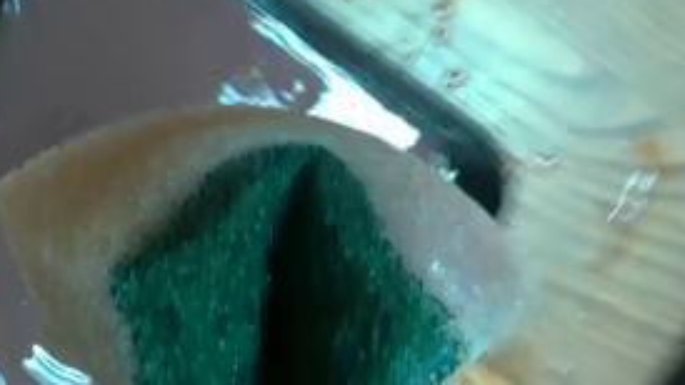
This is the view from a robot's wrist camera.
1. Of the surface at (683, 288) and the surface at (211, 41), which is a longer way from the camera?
surface at (683, 288)
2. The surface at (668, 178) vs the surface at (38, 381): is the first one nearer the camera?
No.
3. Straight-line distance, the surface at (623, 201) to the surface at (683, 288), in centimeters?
4.8
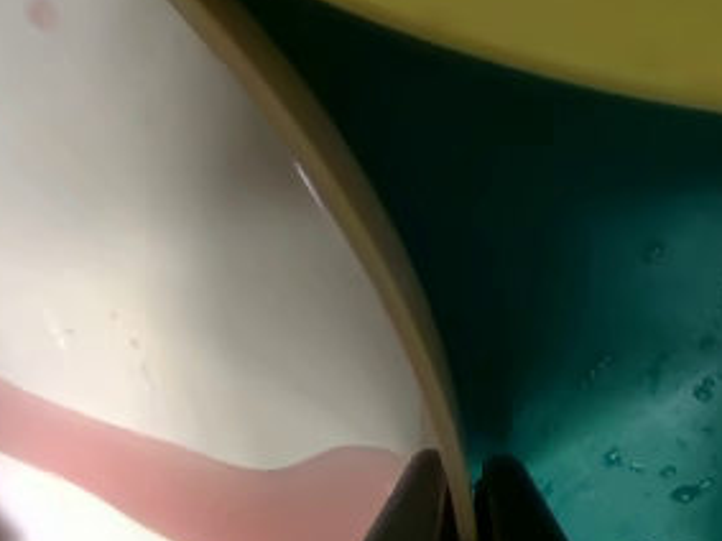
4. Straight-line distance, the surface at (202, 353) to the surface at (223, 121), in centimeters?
3.1
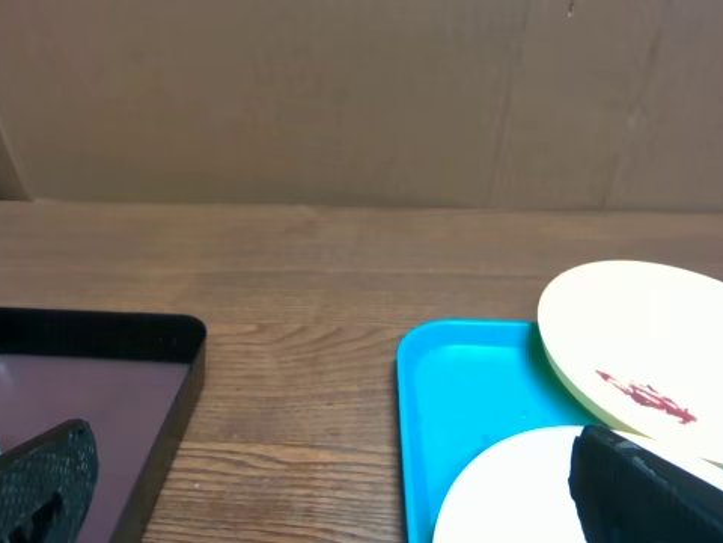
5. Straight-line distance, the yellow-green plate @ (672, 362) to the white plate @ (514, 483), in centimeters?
17.6
